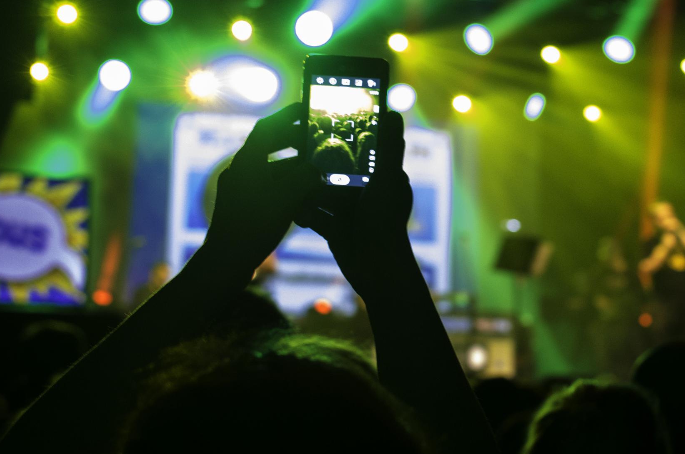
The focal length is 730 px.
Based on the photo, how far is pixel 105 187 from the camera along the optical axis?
9.07 meters

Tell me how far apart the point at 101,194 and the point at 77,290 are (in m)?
1.80

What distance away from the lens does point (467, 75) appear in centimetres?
764

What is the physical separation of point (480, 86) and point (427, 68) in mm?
1453

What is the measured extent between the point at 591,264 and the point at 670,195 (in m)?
1.38

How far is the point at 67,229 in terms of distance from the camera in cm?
777

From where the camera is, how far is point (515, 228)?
32.1ft

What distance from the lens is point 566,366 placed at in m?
9.39

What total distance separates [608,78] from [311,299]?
3.99 meters

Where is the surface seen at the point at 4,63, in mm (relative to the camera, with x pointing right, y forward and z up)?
(-1675, 3668, 809)

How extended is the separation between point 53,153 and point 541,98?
5.76 metres

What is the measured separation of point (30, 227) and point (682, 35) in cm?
663

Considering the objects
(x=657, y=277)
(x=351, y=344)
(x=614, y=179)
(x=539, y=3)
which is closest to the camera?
(x=351, y=344)

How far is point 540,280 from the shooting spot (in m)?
9.76

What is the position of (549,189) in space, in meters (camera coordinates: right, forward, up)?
(2.85, 9.93, 0.51)

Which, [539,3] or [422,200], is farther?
[422,200]

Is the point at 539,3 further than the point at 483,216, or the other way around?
the point at 483,216

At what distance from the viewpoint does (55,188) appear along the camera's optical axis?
784cm

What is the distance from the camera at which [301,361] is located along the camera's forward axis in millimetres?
552

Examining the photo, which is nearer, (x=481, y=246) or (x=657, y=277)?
(x=657, y=277)

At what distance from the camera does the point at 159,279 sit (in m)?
7.58

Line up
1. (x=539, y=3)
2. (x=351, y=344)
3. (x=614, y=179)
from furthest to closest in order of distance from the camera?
(x=614, y=179)
(x=539, y=3)
(x=351, y=344)

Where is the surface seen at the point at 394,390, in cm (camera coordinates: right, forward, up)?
(5, 73, -16)
